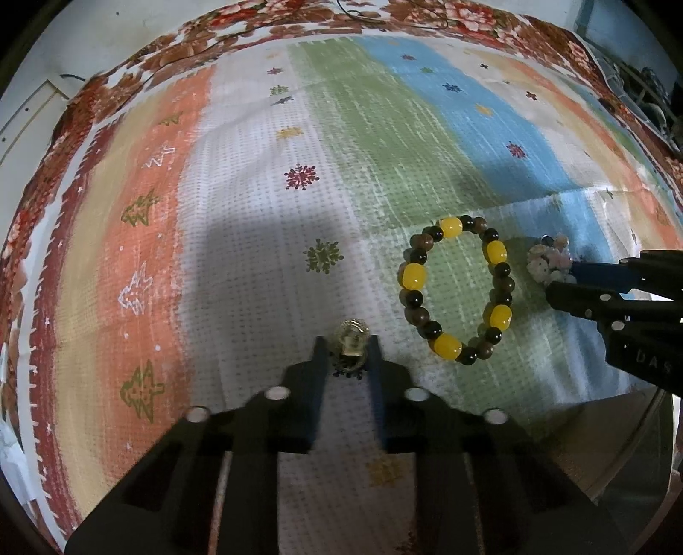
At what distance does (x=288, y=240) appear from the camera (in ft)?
0.482

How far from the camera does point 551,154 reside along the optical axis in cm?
18.2

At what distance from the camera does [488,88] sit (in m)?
0.233

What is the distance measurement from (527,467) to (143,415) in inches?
7.01

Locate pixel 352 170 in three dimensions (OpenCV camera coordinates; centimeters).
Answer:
(0.4, -7.5, 16.7)

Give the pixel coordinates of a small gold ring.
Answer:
(351,347)

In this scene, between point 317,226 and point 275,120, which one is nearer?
point 317,226

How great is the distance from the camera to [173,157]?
18.3cm

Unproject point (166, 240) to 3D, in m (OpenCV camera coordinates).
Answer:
(-0.124, -0.029, 0.148)

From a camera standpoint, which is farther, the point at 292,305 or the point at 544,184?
the point at 544,184

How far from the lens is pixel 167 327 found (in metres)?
0.126

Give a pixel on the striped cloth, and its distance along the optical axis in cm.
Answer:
(265, 179), 16.5 cm

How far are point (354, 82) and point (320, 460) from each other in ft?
1.055

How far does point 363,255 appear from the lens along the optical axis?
143 mm

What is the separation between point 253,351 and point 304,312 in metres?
0.033

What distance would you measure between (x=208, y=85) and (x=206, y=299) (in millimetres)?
316

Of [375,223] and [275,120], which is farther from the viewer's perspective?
[275,120]

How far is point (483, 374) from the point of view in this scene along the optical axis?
11.8 cm

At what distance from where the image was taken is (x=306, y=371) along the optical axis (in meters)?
0.095
